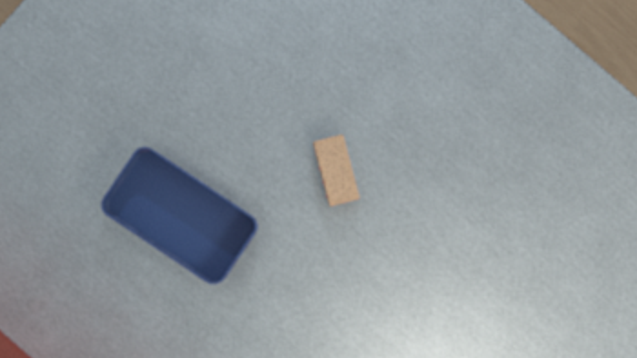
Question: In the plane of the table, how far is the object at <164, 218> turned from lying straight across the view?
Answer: 34°

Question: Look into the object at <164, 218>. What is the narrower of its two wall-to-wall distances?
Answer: 8.4cm

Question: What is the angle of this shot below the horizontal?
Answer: 86°

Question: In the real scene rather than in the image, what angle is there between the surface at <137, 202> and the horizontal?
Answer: 0°

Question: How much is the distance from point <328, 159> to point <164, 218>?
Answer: 19.7cm

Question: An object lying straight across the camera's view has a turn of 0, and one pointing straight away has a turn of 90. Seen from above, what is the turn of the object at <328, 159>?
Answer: 75°

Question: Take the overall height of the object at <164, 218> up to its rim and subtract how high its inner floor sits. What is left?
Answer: 3.2cm

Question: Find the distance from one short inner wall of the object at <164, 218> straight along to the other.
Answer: 15.6cm

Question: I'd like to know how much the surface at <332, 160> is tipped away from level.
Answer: 0°

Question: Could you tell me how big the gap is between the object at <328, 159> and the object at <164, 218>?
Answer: 8.3cm

